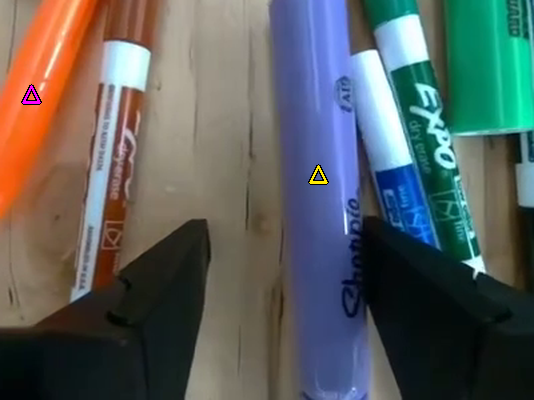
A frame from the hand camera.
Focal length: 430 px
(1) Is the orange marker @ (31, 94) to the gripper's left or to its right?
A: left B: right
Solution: A
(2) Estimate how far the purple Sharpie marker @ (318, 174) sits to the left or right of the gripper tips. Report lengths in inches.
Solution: right by 0.2 inches
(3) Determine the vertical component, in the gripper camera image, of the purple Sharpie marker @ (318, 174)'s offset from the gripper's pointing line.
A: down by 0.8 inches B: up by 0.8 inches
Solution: B
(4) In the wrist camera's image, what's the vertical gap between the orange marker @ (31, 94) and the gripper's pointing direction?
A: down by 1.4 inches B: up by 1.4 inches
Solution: B
